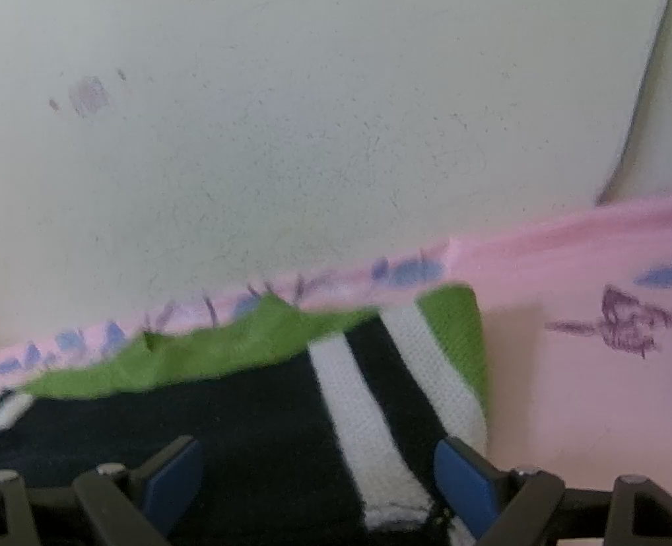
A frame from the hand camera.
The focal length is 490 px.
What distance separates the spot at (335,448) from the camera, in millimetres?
Around 184 millimetres.

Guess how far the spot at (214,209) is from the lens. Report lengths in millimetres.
391 millimetres.

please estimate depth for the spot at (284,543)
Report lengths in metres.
Its depth is about 0.153 metres.

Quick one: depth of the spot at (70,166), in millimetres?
The camera is 396 millimetres from the spot at (70,166).

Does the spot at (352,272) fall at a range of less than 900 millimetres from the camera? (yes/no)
yes

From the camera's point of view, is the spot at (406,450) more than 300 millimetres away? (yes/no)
no

